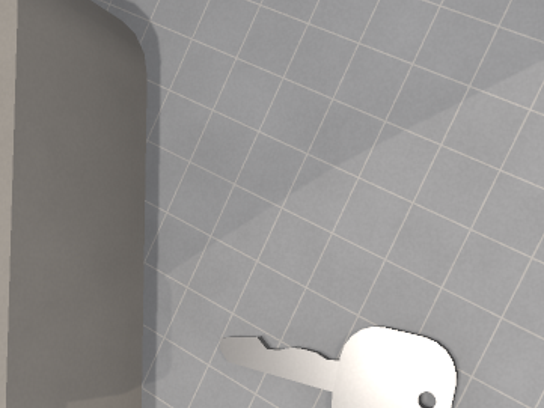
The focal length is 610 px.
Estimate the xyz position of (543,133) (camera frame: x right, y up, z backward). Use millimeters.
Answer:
(59, 16, -127)

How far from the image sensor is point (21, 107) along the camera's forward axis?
0.132 metres

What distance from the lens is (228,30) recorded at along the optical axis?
163mm

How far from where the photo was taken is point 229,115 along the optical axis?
16.0 cm

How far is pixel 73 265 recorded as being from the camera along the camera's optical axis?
0.463ft

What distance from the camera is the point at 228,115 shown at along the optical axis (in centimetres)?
16.0

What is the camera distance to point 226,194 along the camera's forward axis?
0.157 meters

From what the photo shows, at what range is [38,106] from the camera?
13.6 centimetres

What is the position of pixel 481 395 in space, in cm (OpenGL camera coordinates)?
(4.6, -4.2, -12.5)

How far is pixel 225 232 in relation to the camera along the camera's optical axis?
0.156 metres
